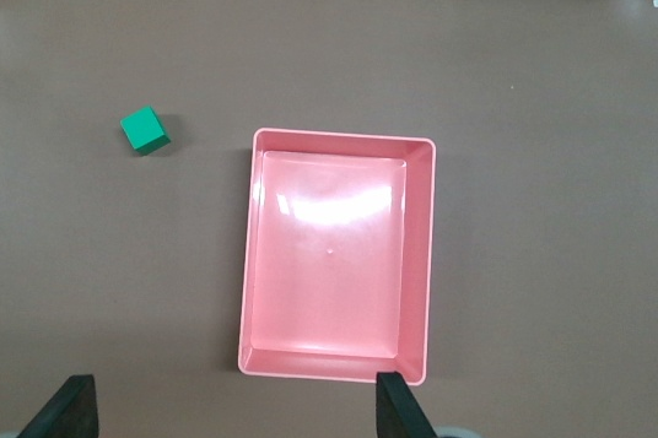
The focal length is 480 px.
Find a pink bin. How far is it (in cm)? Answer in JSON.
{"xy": [249, 255], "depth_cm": 65.7}
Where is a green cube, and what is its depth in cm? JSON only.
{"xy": [143, 130], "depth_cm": 68.3}
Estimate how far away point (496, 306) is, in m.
0.707
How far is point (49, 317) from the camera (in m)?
0.713
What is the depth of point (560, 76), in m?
0.732
